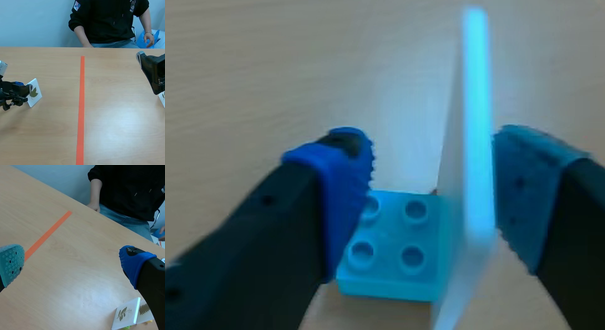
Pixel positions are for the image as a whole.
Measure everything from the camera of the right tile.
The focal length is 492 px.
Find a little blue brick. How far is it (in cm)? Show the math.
Pixel: (393, 247)
Edges: (389, 299), (400, 191)
Apparent size = √((400 - 389)² + (299 - 191)²) = 109 px
Physical size ≈ 3.8 cm
Depth = focal length × physical size / apparent size = 492 × 3.8 / 109 = 17.2 cm
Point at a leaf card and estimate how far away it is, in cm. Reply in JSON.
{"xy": [475, 141], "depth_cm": 11.3}
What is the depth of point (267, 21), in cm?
21.9
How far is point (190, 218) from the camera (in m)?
0.171
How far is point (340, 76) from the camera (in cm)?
21.0
